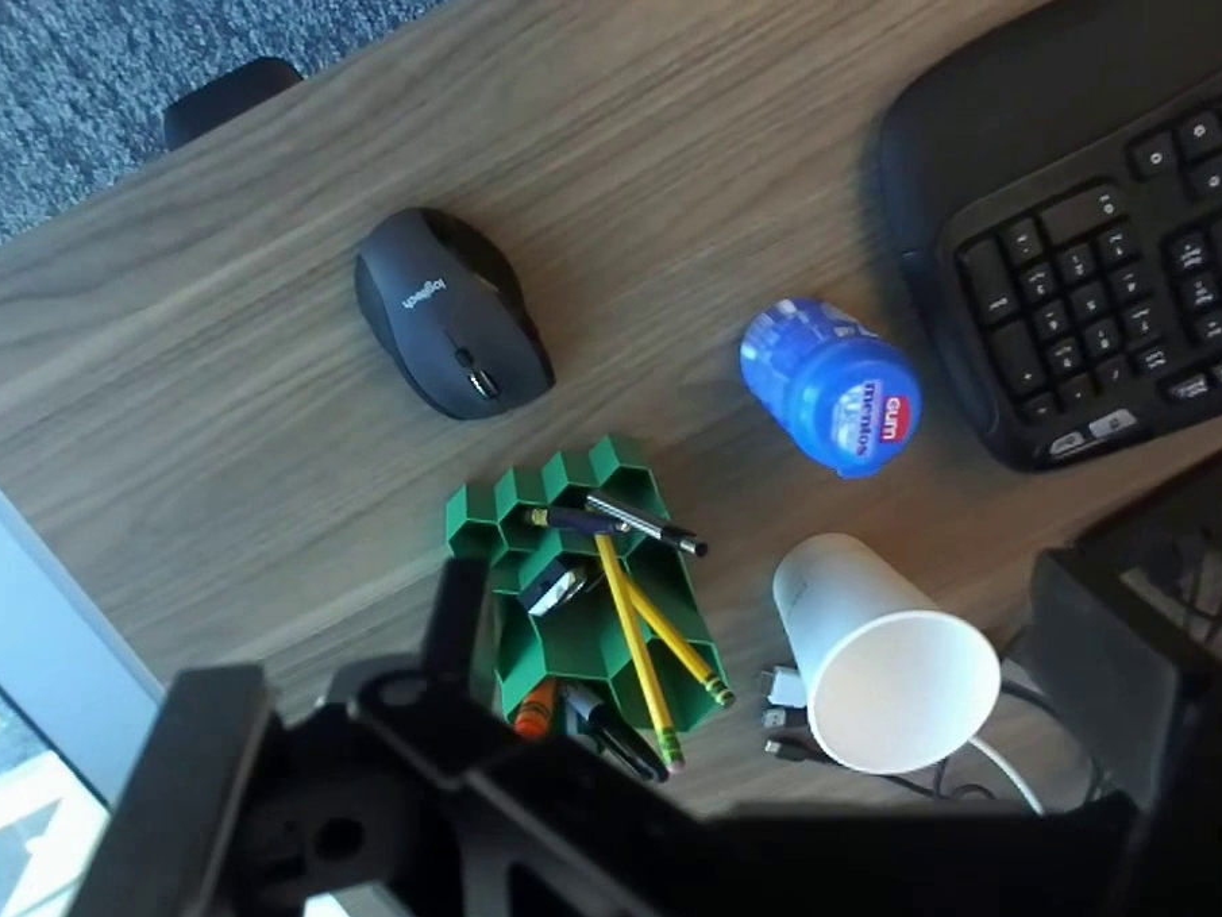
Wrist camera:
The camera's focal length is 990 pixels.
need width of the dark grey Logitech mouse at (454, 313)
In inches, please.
I'd say 2.6 in.
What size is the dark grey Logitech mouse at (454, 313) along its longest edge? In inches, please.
It measures roughly 4.0 in.
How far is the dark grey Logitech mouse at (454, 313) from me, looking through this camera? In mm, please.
Roughly 430 mm from the viewpoint.
